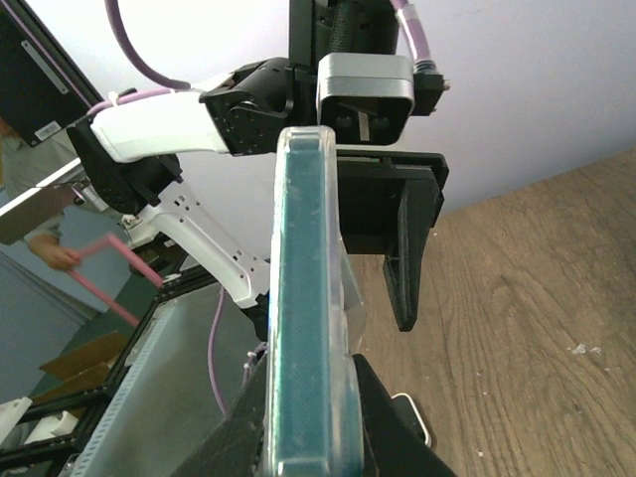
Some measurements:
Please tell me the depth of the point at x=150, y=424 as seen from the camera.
68.7 cm.

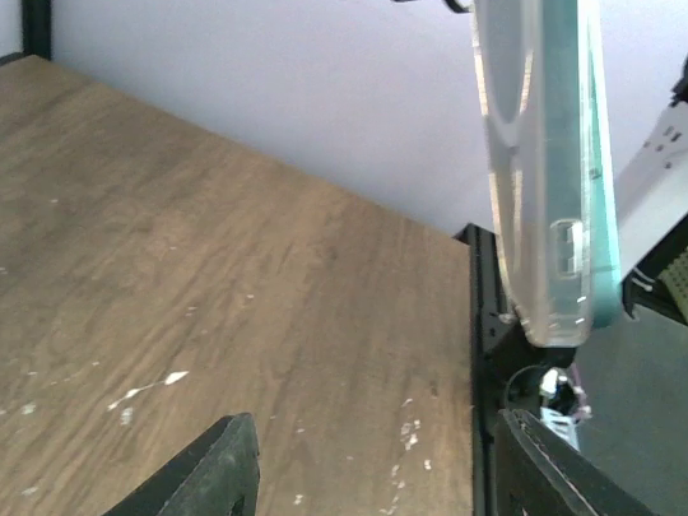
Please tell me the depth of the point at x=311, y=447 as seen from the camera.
43.5 cm.

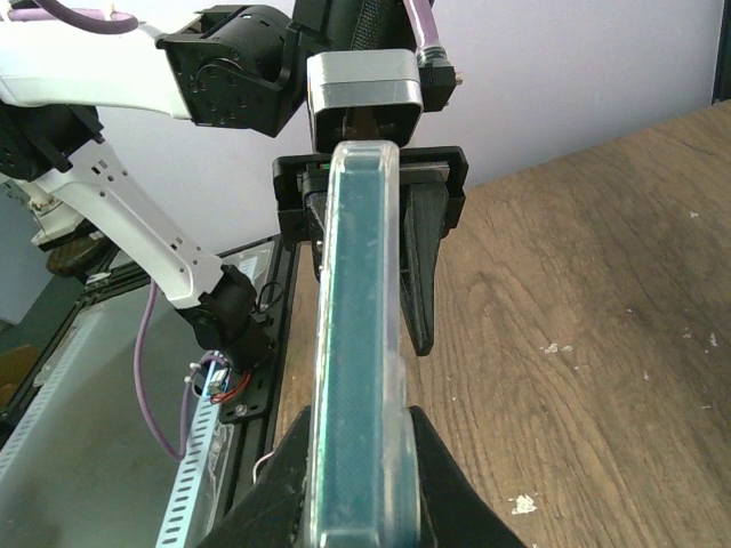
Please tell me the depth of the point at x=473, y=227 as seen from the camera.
65.8 cm.

